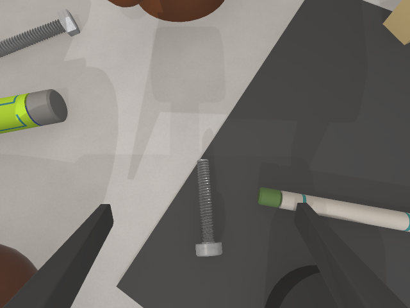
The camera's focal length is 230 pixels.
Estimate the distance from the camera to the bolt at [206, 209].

approx. 0.104 m

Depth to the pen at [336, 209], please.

approx. 0.103 m

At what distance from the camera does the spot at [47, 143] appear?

approx. 0.127 m

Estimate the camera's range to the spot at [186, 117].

approx. 0.130 m

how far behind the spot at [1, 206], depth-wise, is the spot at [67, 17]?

approx. 0.024 m

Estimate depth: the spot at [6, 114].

approx. 0.115 m

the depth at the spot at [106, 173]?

approx. 0.121 m

